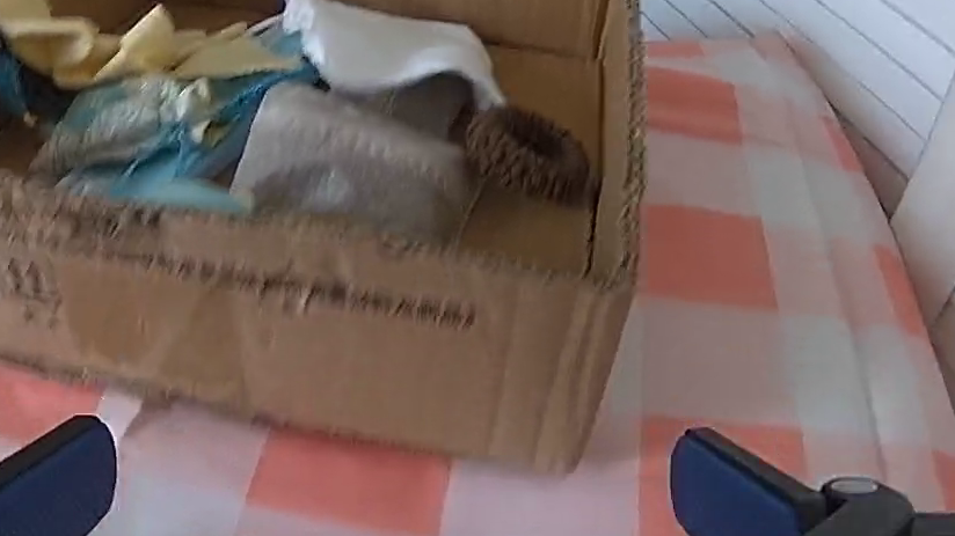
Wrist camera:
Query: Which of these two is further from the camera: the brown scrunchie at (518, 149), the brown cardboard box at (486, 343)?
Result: the brown scrunchie
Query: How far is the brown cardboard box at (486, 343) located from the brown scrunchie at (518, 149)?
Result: 105 mm
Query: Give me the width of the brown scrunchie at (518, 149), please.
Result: 48 mm
